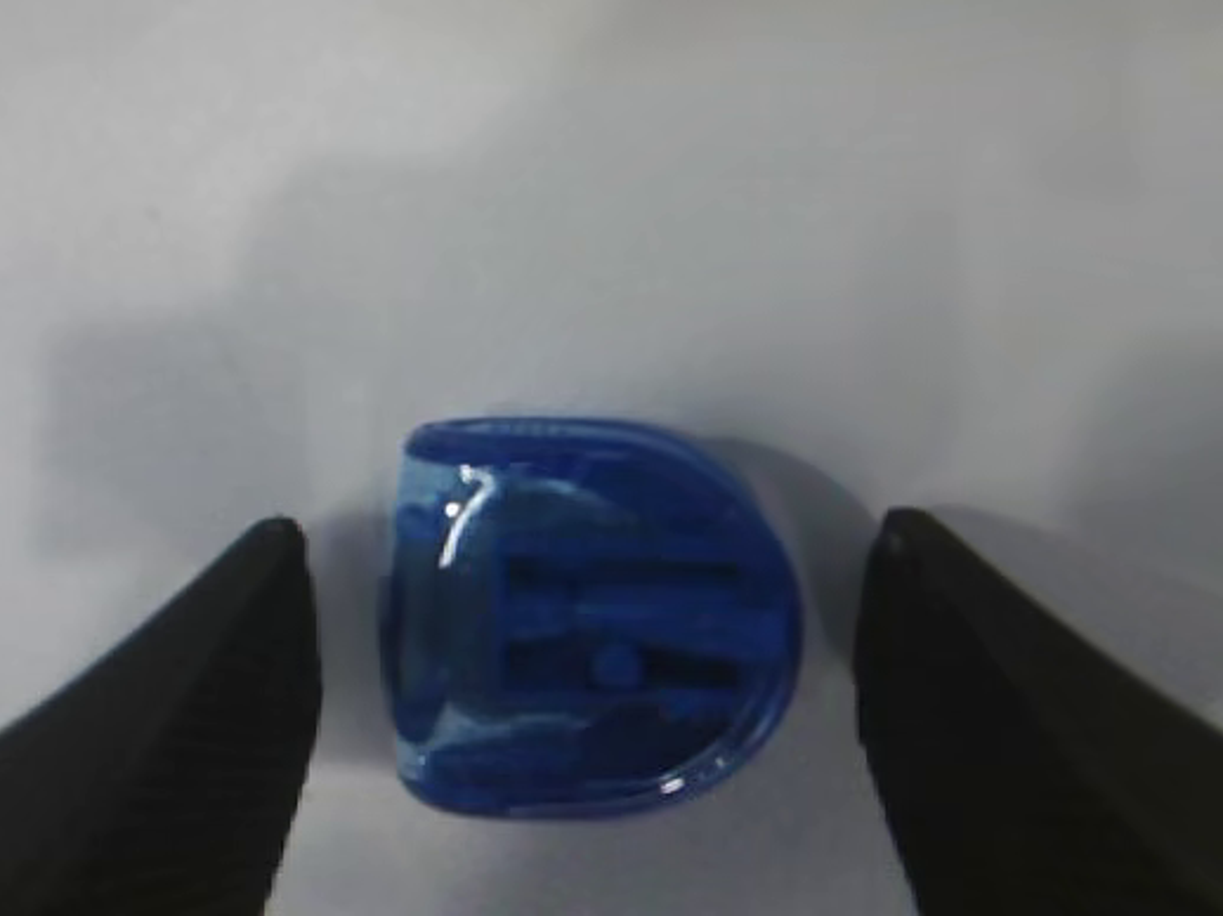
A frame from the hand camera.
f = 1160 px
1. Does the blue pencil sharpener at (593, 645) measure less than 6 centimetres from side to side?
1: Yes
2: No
1
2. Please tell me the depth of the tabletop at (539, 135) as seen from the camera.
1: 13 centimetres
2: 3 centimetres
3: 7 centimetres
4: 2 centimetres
1
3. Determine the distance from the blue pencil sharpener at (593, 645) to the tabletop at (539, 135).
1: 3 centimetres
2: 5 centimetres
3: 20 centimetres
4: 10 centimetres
2
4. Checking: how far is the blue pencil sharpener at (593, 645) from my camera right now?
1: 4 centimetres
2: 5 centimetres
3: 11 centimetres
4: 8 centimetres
3
